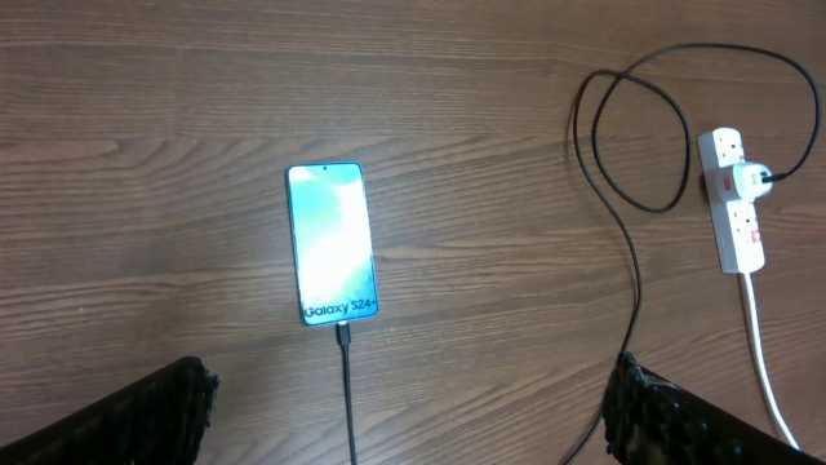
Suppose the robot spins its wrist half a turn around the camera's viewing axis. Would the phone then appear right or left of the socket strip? right
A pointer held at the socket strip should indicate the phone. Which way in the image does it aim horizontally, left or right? left
